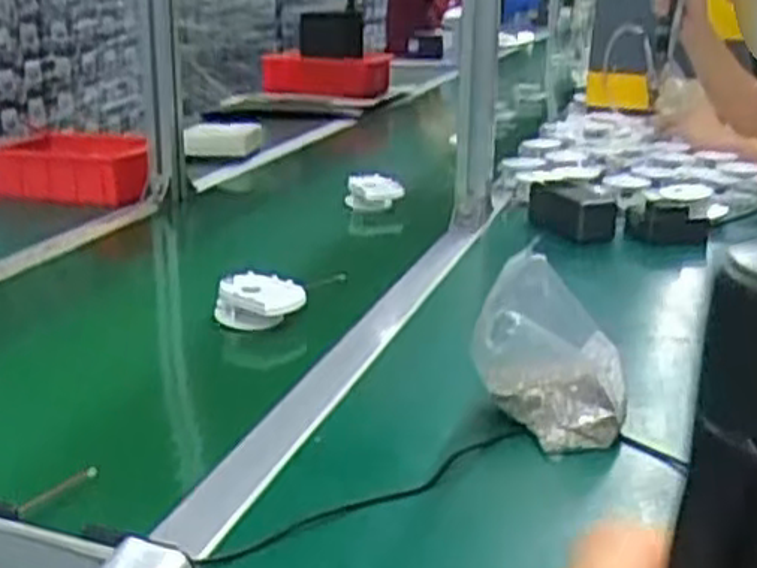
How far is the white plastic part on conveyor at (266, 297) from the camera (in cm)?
97.2
